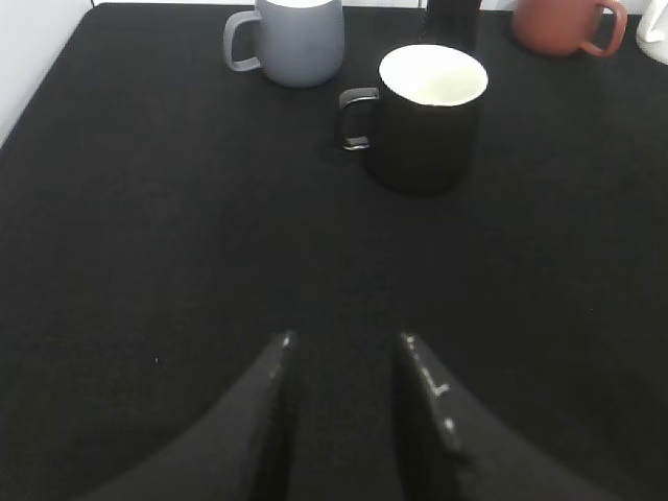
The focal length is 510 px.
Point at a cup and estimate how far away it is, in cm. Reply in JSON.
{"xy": [297, 41], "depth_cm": 46.1}
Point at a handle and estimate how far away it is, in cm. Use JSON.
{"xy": [248, 16], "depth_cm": 46.1}
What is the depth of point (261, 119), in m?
0.459
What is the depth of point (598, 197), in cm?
40.4
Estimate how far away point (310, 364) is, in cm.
30.0
